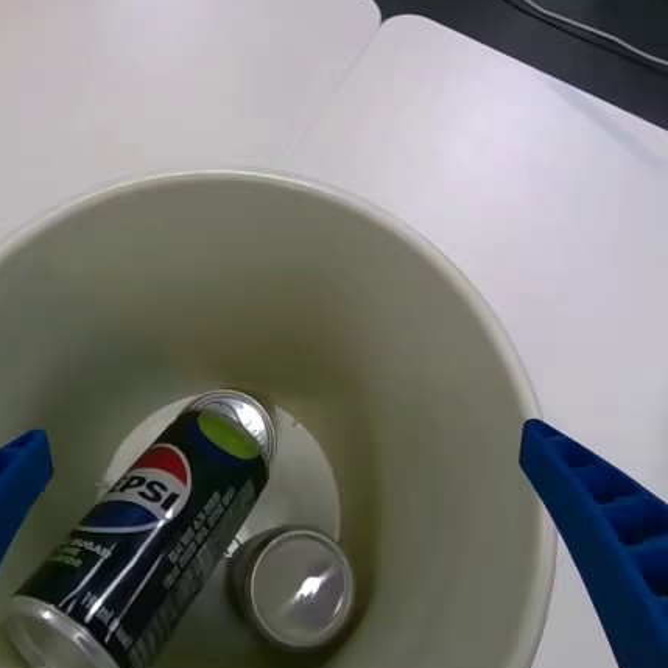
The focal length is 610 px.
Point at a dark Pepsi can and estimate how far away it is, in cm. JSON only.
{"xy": [147, 555], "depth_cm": 23.0}
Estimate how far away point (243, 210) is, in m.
0.240
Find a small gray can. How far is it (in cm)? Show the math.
Position in the image: (290, 586)
Endpoints: (240, 616), (348, 562)
Size in pixels = √((348 − 240)² + (616 − 562)²) = 121 px
Physical size ≈ 5.3 cm
Depth = focal length × physical size ÷ size in pixels = 610 × 5.3 ÷ 121 = 26.7 cm
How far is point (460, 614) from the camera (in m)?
0.203
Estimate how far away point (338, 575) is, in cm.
27.7
